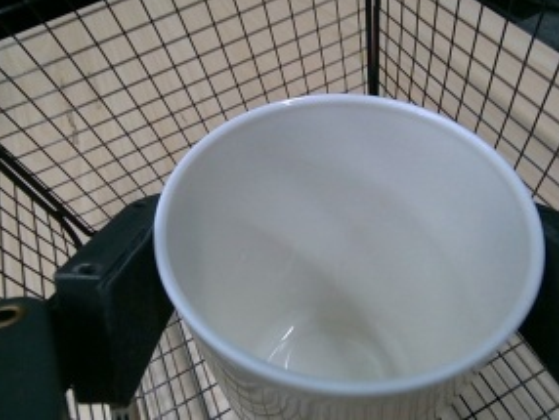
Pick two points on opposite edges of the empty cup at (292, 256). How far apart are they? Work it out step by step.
Real span ≈ 6.0 cm
Edge pixels: (157, 256), (544, 256)
Apparent span = 544 - 157 = 387 px
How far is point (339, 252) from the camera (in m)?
0.120
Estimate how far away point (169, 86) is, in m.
0.341
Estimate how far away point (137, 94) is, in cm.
34.1
